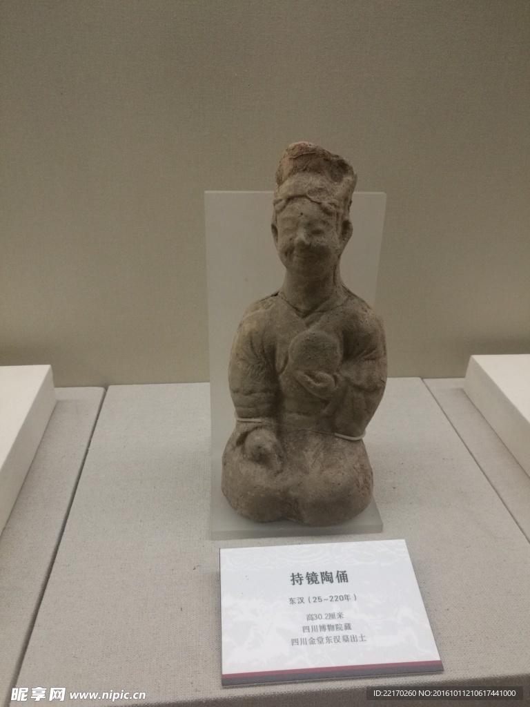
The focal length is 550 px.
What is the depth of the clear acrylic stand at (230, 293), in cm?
46.4
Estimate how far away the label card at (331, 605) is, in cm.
40.4
